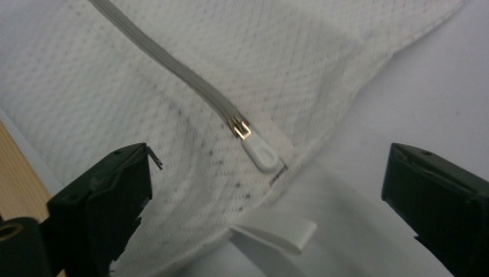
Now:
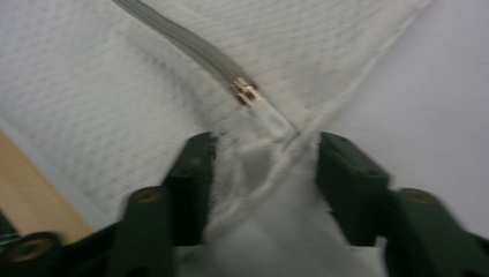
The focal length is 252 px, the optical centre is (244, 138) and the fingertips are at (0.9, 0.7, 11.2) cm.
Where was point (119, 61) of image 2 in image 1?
[125, 88]
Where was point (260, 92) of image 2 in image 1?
[251, 128]
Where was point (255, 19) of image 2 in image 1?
[252, 68]
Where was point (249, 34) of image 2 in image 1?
[246, 81]
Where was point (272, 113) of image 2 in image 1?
[263, 146]
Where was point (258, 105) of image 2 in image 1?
[250, 138]
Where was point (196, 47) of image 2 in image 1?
[198, 86]
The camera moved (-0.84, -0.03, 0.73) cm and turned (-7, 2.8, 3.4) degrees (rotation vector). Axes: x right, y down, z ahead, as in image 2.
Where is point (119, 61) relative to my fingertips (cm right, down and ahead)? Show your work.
Same point in image 1: (125, 88)
Lens distortion: small, but the parallax is too slight for a reliable depth
Estimated depth: about 12.1 cm
Right of the camera = (x - centre x) * depth / focal length = (119 - 244) * 12.1 / 252 = -6.0 cm
Down from the camera = (y - centre y) * depth / focal length = (61 - 138) * 12.1 / 252 = -3.7 cm
From the fingertips = (right, down, depth) - fingertips = (-6.0, -3.7, 12.1) - (0.9, 0.7, 11.2) = (-6.9, -4.4, 0.9) cm
Between the fingers? no
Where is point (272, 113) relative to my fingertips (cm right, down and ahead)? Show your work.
Same point in image 1: (263, 146)
Lens distortion: small
Corrected for the turn = (263, 146) rotated by (7, -2.8, -3.4) degrees = (250, 114)
Parallax in x = 250 - 272 = -22 px
Pixels from centre = 250 - 244 = 6 px
Depth = (focal length * move right - pixels from centre * move ahead) / parallax = (252 * (-0.84) - 6 * 0.73) / (-22) = (-211.68 - 4.38) / (-22) = -216.06 / (-22) = 9.8 cm
Right of the camera = (x - centre x) * depth / focal length = (272 - 244) * 9.8 / 252 = 1.1 cm
Down from the camera = (y - centre y) * depth / focal length = (113 - 138) * 9.8 / 252 = -1.0 cm
From the fingertips = (right, down, depth) - fingertips = (1.1, -1.0, 9.8) - (0.9, 0.7, 11.2) = (0.2, -1.7, -1.4) cm
Between the fingers? no
